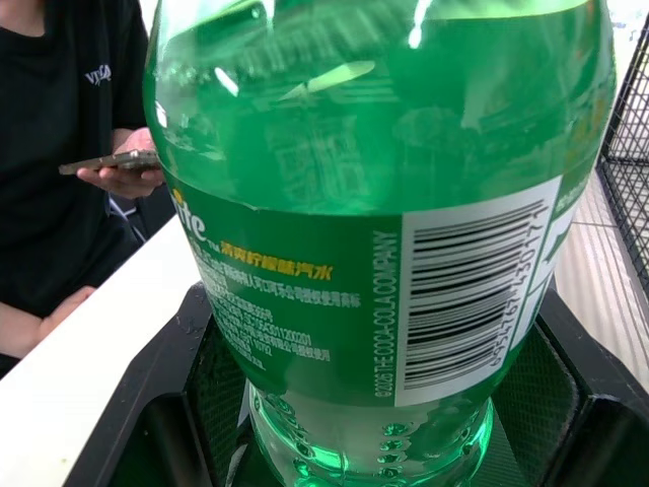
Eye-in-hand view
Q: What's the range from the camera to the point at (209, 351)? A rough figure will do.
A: approx. 7 centimeters
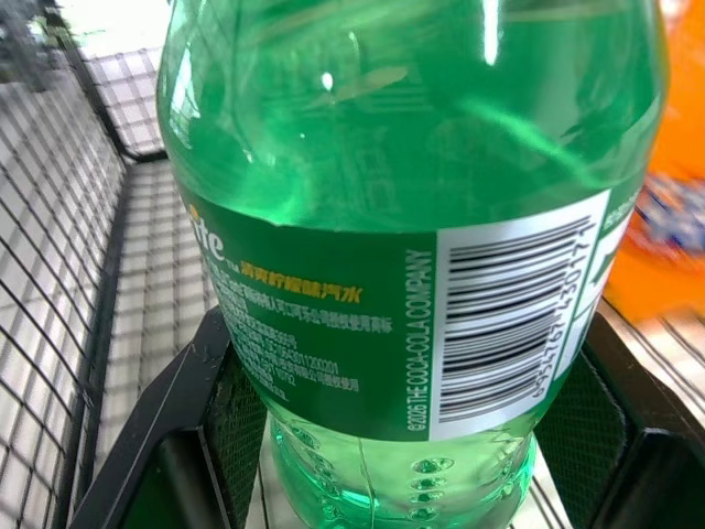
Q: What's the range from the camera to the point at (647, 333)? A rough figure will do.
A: approx. 17 centimeters
